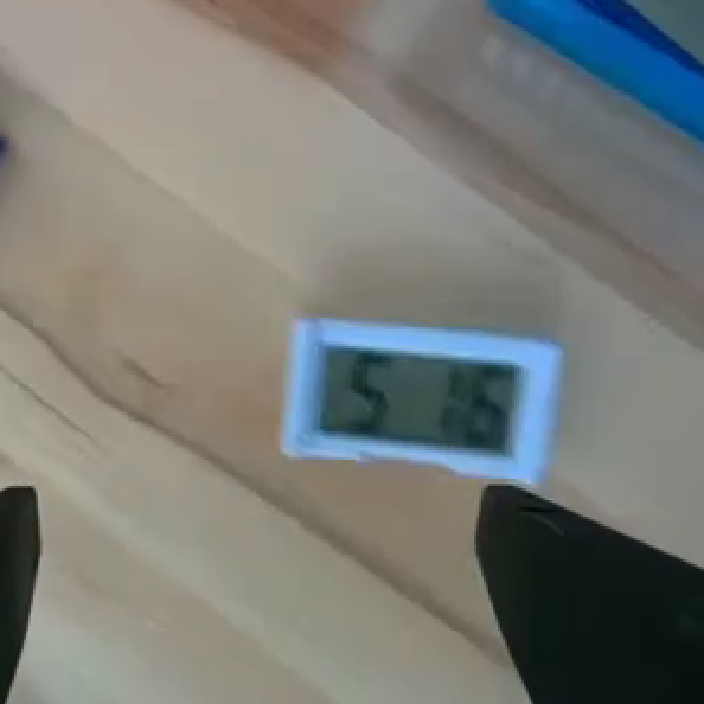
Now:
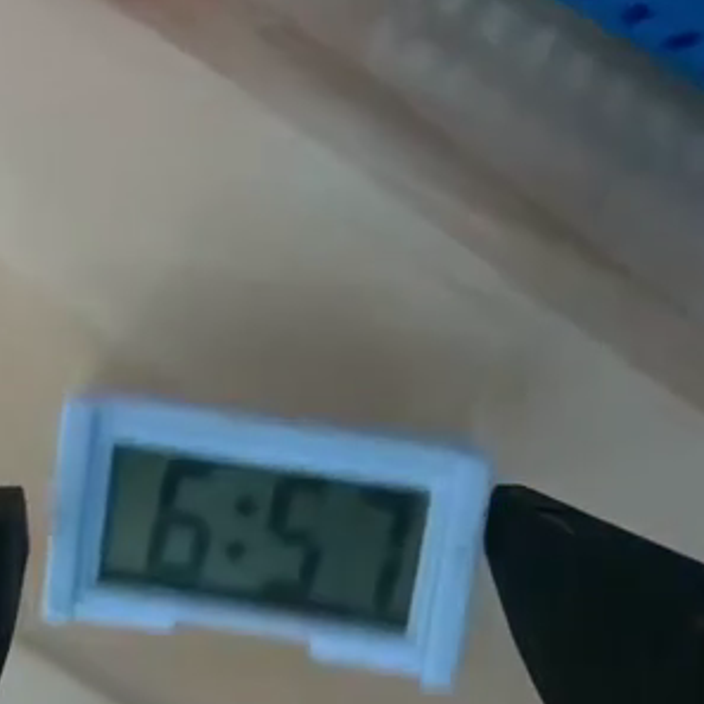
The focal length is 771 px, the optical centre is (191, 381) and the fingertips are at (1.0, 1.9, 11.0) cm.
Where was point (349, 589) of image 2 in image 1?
[473, 430]
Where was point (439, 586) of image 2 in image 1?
[531, 424]
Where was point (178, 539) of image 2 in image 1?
[365, 403]
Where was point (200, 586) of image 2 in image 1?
[379, 432]
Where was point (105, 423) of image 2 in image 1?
[317, 332]
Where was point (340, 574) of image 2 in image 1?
[467, 421]
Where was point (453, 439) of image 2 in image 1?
[536, 336]
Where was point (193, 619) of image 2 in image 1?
[374, 453]
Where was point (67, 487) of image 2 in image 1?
[296, 371]
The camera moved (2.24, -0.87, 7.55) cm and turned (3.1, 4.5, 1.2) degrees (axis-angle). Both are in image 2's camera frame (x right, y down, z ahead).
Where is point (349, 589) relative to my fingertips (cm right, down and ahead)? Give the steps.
Match in image 1: (473, 430)
Lens distortion: small
Without the rotation = (473, 430) rotated by (-3.1, -4.5, -1.2) degrees = (409, 465)
Shift in y = 465 − 589 = -124 px
Pixels from centre = 465 − 381 = 84 px
Depth = (focal length × move down − pixels from centre × move ahead) / shift = (771 × (-0.87) − 84 × 7.55) / (-124) = (-670.77 − 634.2) / (-124) = -1304.97 / (-124) = 10.5 cm
Right of the camera = (x − centre x) × depth / focal length = (349 − 191) × 10.5 / 771 = 2.2 cm
Down from the camera = (y − centre y) × depth / focal length = (589 − 381) × 10.5 / 771 = 2.8 cm
Offset = (right, down, depth) − fingertips = (2.2, 2.8, 10.5) − (1.0, 1.9, 11.0) = (1.2, 0.9, -0.5) cm
If I closed now, would that point be between the fingertips? yes
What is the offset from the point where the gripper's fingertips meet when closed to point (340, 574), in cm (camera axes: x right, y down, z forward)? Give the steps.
Match in image 1: (467, 421)
Lens distortion: small
Without the rotation = (467, 421) rotated by (-3.1, -4.5, -1.2) degrees = (403, 456)
Shift in y = 456 − 574 = -118 px
Pixels from centre = 456 − 381 = 75 px
Depth = (focal length × move down − pixels from centre × move ahead) / shift = (771 × (-0.87) − 75 × 7.55) / (-118) = (-670.77 − 566.25) / (-118) = -1237.02 / (-118) = 10.5 cm
Right of the camera = (x − centre x) × depth / focal length = (340 − 191) × 10.5 / 771 = 2.0 cm
Down from the camera = (y − centre y) × depth / focal length = (574 − 381) × 10.5 / 771 = 2.6 cm
Offset = (right, down, depth) − fingertips = (2.0, 2.6, 10.5) − (1.0, 1.9, 11.0) = (1.0, 0.7, -0.5) cm
If I closed now, would that point be between the fingertips? yes
